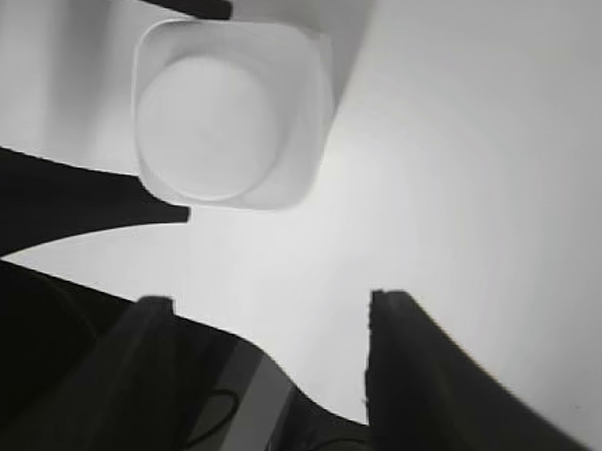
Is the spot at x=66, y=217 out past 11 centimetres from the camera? yep
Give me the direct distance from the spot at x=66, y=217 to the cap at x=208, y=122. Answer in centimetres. around 5.8 centimetres
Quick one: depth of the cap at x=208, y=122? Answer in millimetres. around 175 millimetres
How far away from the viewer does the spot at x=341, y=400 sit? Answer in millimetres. around 337 millimetres
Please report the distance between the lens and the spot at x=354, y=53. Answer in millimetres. around 284 millimetres
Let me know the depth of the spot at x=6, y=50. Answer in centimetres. around 30.2 centimetres
